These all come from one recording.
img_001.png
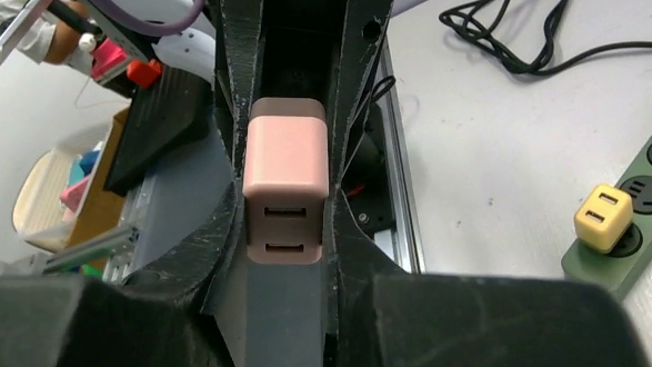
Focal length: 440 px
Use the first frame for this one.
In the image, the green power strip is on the right.
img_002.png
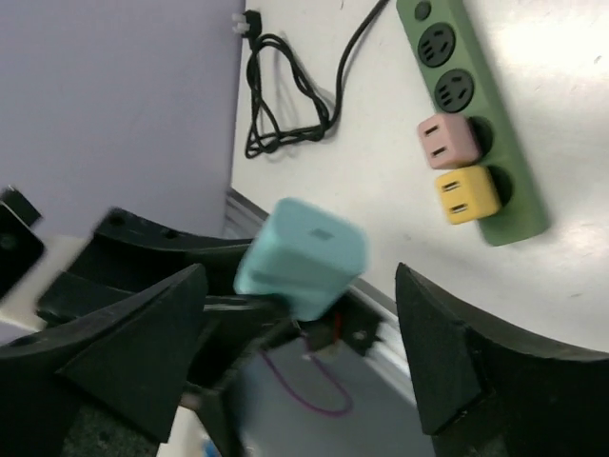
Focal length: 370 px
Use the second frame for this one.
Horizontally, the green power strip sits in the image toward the right.
